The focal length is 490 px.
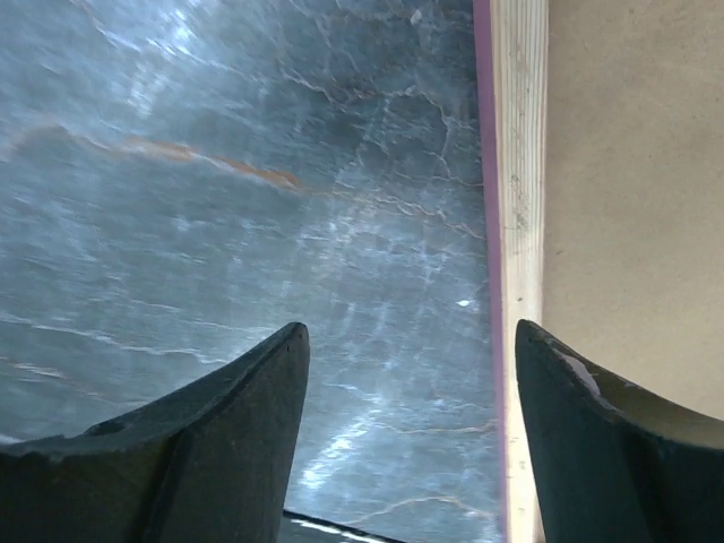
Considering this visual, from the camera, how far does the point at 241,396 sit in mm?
95

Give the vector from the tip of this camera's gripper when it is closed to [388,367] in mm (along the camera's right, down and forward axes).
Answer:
(-3, 23, 65)

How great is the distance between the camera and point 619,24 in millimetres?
140

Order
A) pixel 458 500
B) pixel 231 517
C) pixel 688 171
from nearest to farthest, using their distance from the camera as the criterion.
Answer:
pixel 231 517 → pixel 688 171 → pixel 458 500

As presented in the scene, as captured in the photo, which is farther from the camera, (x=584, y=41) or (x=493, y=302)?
(x=493, y=302)

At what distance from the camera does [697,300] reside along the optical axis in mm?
201

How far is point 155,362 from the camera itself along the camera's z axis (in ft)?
0.673

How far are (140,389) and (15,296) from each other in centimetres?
5.7

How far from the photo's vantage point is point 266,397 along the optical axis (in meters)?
0.108

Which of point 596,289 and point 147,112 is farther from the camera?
point 596,289

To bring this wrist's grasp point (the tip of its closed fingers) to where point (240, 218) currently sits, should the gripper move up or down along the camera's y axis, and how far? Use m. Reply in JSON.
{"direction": "up", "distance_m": 0.037}

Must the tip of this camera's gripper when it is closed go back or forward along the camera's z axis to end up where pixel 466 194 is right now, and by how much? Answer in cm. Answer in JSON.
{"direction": "forward", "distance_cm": 2.1}

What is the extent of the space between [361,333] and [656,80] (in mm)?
140

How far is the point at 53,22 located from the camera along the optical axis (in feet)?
0.451

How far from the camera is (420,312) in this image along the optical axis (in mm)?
198

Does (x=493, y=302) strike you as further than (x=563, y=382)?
Yes

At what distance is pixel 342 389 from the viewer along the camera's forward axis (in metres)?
0.220

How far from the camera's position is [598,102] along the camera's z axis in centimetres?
15.3

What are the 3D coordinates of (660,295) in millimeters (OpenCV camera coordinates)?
(129, 11, 199)

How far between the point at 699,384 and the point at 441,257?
6.42 inches

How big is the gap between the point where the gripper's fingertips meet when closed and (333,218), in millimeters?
51

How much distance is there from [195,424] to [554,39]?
0.462 ft

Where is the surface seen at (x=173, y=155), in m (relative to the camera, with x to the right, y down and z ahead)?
(-0.058, -0.036, 0.158)

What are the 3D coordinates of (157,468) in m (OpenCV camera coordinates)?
(-0.026, 0.025, 0.065)

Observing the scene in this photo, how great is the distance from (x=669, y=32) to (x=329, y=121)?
0.358 ft

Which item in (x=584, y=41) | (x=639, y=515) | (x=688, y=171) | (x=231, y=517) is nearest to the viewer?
(x=639, y=515)

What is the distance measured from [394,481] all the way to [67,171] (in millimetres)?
206
